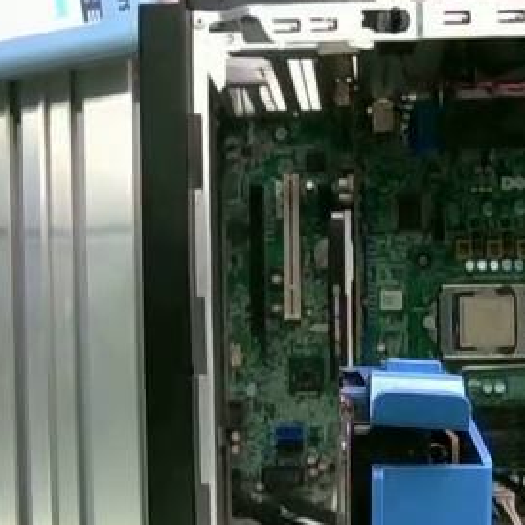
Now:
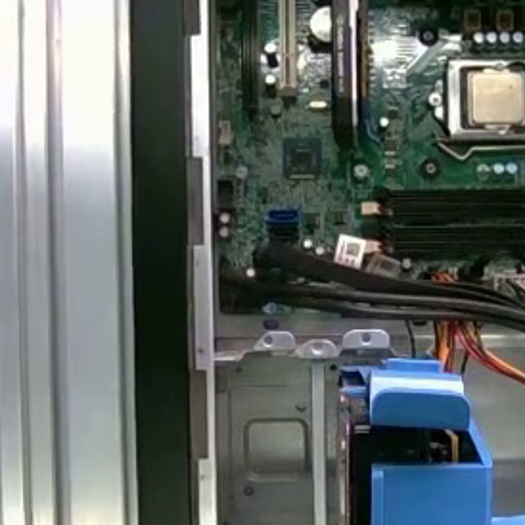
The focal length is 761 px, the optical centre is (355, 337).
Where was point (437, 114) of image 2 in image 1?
[431, 335]
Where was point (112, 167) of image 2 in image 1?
[133, 375]
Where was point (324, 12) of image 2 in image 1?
[326, 242]
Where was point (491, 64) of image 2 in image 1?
[481, 289]
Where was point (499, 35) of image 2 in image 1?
[489, 262]
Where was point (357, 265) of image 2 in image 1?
hidden
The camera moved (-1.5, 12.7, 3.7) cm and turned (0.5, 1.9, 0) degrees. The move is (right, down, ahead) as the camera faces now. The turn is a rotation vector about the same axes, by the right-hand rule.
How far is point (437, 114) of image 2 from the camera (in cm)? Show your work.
Same point in image 1: (431, 335)
Lens distortion: small
Corrected for the turn = (431, 335) rotated by (-0.5, -1.9, 0) degrees = (406, 342)
Shift in y = 342 − 114 = 228 px
Pixels from centre = 342 − 337 = 5 px
Depth = (focal length × move down − pixels from centre × move ahead) ÷ shift = (761 × 12.7 − 5 × 3.7) ÷ 228 = (9664.7 − 18.5) ÷ 228 = 9646.2 ÷ 228 = 42.3 cm
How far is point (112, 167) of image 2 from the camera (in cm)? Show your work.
Same point in image 1: (133, 375)
Lens distortion: small
Corrected for the turn = (133, 375) rotated by (-0.5, -1.9, 0) degrees = (105, 382)
Shift in y = 382 − 167 = 215 px
Pixels from centre = 382 − 337 = 45 px
Depth = (focal length × move down − pixels from centre × move ahead) ÷ shift = (761 × 12.7 − 45 × 3.7) ÷ 215 = (9664.7 − 166.5) ÷ 215 = 9498.2 ÷ 215 = 44.2 cm
